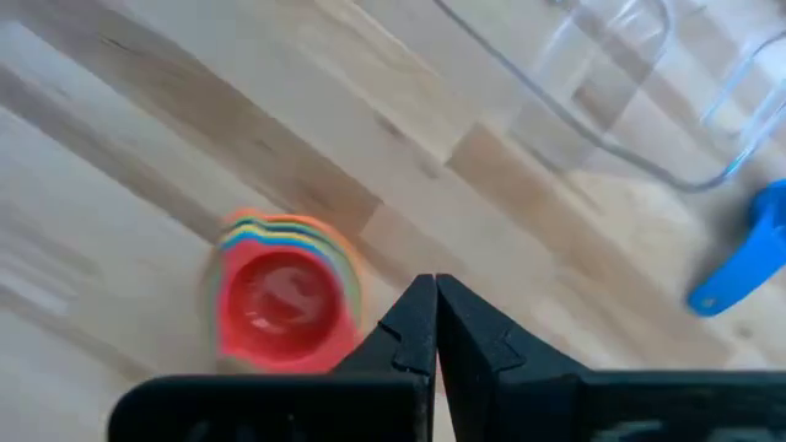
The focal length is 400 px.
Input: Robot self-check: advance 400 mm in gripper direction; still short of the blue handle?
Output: No
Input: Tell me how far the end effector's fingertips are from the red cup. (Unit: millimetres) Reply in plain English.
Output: Measured from the fingertips, the red cup is 126 mm away.
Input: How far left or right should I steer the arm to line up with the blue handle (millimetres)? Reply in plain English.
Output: Centering the tool tip on the blue handle calls for a sideways translation of 259 mm to the right.
